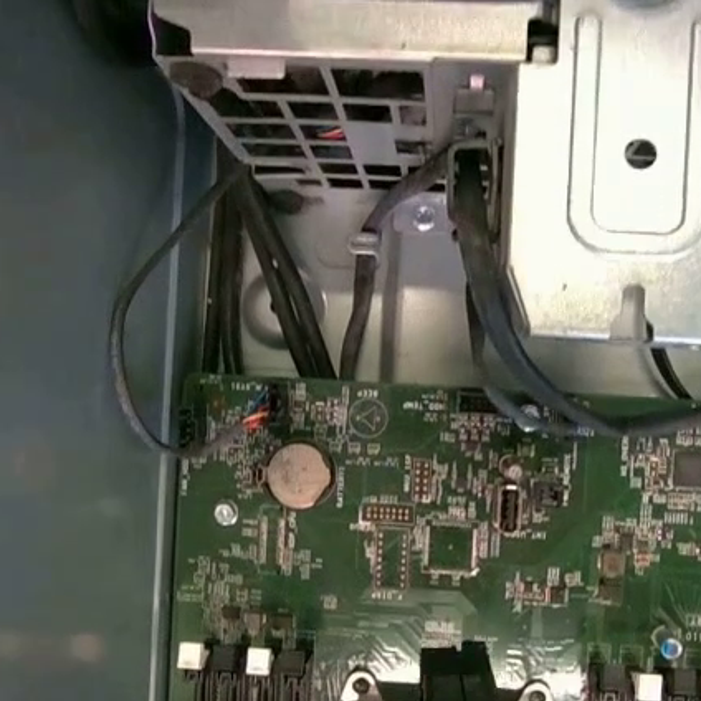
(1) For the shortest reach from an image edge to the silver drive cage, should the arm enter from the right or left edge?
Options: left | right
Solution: right
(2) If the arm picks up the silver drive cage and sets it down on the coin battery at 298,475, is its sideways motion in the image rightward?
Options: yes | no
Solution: no
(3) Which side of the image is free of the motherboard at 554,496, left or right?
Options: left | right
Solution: left
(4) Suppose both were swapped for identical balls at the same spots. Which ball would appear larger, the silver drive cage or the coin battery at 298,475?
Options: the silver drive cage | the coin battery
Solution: the silver drive cage
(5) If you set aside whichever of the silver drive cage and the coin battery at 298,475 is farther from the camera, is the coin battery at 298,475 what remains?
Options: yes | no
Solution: no
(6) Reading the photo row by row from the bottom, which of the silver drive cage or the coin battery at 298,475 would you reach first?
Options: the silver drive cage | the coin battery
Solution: the coin battery
